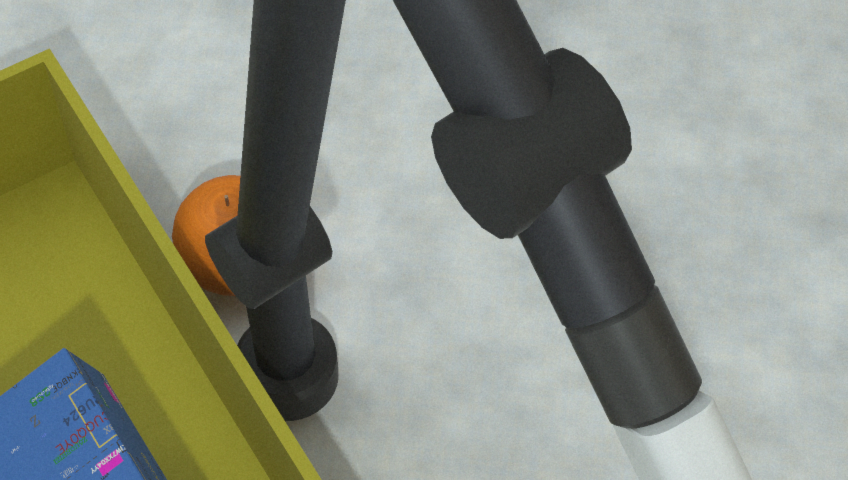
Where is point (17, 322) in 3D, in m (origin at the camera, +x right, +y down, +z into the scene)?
(-0.282, 0.057, 1.152)

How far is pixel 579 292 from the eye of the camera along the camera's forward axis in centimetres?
62.8

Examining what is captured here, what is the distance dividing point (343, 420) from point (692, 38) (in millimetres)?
419

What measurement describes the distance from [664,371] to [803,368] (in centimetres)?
53.0

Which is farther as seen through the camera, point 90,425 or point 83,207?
point 83,207

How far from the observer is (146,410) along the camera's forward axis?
1.116 metres

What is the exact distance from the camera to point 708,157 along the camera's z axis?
4.032ft

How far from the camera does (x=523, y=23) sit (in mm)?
607

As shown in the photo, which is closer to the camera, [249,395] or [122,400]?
[249,395]

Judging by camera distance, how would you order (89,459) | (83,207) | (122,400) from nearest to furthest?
(89,459)
(122,400)
(83,207)

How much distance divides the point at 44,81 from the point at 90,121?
6.6 cm

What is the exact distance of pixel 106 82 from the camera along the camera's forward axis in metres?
1.267

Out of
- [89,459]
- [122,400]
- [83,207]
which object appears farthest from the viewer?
[83,207]

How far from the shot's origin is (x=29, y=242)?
1187 millimetres

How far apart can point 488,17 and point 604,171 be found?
0.079 meters

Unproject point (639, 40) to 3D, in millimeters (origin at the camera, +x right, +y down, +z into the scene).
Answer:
(167, -155, 1288)

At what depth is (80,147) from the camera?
1.162 meters

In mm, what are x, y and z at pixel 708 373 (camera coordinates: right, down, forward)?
(194, 91, 1133)

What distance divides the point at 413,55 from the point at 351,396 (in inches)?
11.65

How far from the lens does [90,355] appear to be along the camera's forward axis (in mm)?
1138

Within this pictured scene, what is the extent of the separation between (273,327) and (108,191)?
18.5 centimetres

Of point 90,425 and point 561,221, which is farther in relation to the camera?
point 90,425

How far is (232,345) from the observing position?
3.311 feet
